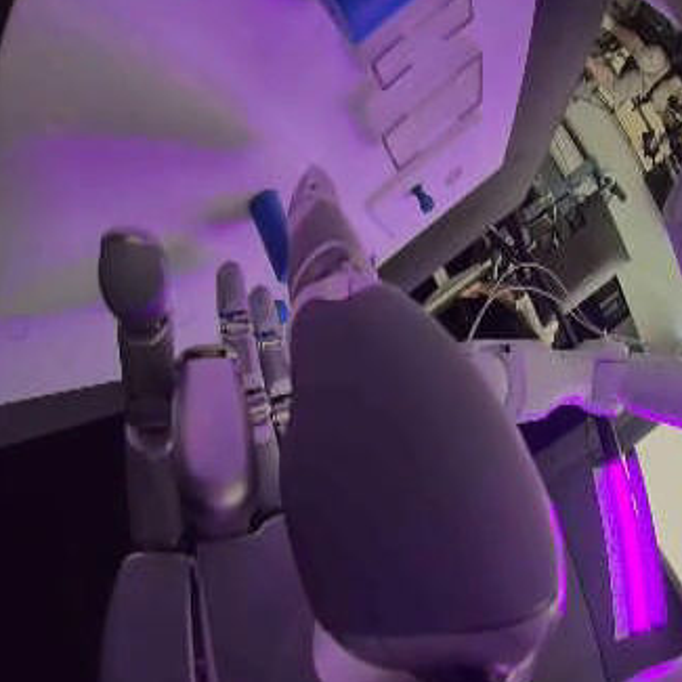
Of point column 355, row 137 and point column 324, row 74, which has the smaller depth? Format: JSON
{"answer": "point column 324, row 74"}
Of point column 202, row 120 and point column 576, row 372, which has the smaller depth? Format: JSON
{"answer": "point column 202, row 120"}
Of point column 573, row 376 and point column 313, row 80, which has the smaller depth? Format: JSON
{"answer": "point column 313, row 80"}
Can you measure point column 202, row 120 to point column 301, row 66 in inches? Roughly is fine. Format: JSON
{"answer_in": 2}
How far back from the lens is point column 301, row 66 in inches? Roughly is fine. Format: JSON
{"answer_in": 4}
